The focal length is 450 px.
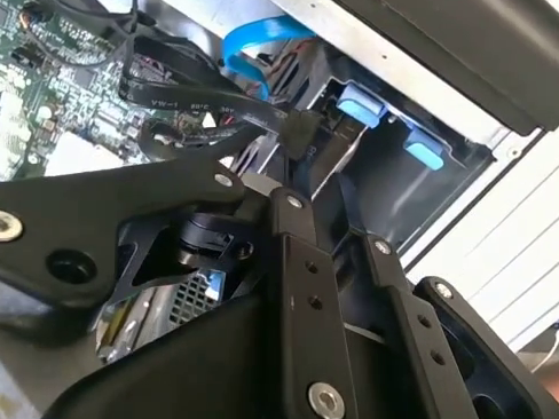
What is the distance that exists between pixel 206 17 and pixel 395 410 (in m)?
0.19

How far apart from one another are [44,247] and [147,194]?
2.5 cm

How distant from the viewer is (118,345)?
367 mm

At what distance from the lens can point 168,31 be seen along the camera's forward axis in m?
0.30

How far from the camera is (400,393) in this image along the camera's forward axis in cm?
7.6

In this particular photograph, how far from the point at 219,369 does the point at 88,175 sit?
4.4 centimetres

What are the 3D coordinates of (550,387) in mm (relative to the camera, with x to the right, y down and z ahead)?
(381, 251, 617)

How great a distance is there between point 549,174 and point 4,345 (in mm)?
394

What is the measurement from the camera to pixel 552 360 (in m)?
0.64

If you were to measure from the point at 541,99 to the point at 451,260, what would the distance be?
0.28 m

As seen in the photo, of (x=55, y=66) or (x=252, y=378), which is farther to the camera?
(x=55, y=66)

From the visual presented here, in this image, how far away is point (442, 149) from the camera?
0.18 m

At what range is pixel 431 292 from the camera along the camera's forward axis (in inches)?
4.27

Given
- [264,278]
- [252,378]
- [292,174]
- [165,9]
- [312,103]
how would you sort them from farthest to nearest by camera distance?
[165,9]
[312,103]
[292,174]
[264,278]
[252,378]

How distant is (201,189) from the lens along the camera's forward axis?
0.326ft

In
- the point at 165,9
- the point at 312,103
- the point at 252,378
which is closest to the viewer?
the point at 252,378

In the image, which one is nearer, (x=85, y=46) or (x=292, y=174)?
(x=292, y=174)

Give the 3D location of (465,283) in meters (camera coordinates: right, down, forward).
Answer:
(0.176, 0.070, 0.419)

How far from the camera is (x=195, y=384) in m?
0.07

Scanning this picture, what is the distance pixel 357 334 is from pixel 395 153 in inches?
7.05

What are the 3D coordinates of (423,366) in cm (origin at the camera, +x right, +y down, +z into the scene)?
(2.4, 2.7, 7.5)

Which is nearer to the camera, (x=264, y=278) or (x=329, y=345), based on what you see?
(x=329, y=345)

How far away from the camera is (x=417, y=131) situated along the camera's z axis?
176 mm
